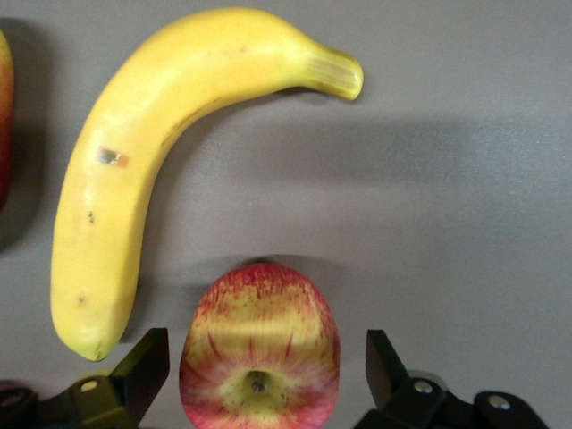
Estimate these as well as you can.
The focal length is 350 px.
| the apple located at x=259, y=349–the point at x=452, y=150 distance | 13.6 cm |
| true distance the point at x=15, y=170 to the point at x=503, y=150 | 25.1 cm |
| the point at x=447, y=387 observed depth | 20.2 cm |
